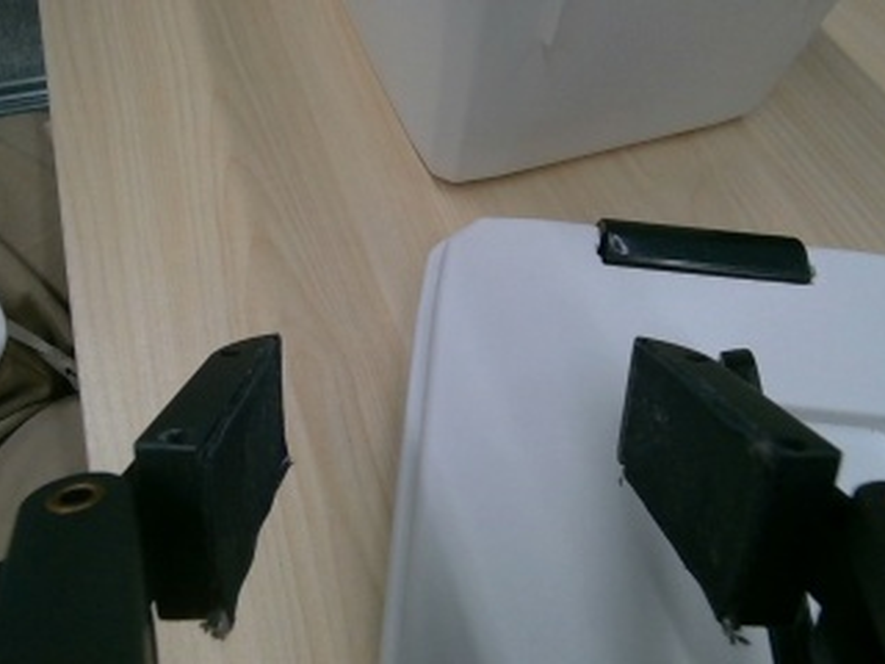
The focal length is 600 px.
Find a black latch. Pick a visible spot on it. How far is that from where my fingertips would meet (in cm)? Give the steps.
Where the fingertips would meet: pixel (442, 366), depth: about 11.2 cm
Black latch: pixel (701, 250), depth: about 19.4 cm
Ahead = object depth - fingertip depth = 19.4 - 11.2 = 8.2 cm
Right of the fingertips: about 9.1 cm
Down from the fingertips: about -3.3 cm
Distance = sqrt(ahead^2 + right^2 + down^2) = sqrt(8.2^2 + 9.1^2 + (-3.3)^2) = 12.7 cm
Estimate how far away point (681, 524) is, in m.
0.086
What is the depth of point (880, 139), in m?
0.266
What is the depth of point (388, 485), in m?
0.187
